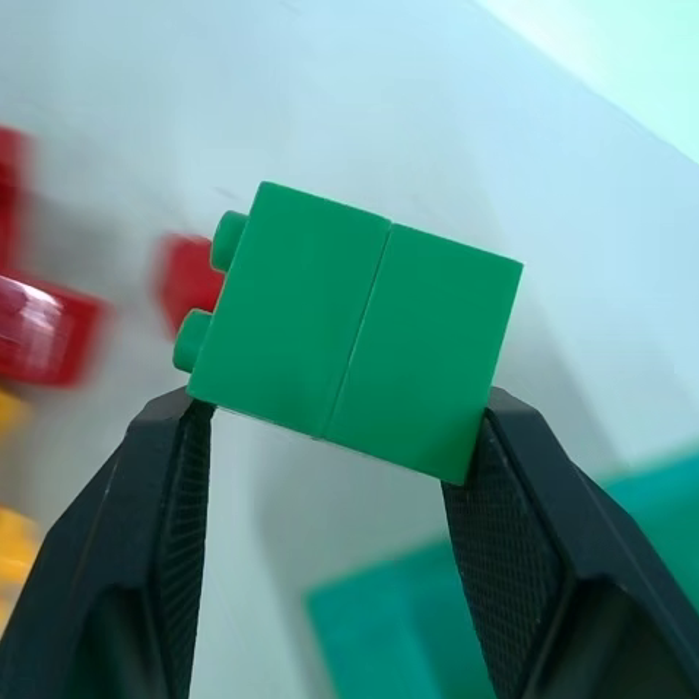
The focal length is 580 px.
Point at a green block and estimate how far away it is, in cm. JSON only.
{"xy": [412, 400], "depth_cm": 7.9}
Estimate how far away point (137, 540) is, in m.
0.061
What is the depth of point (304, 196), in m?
0.086
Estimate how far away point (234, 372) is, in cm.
8.0
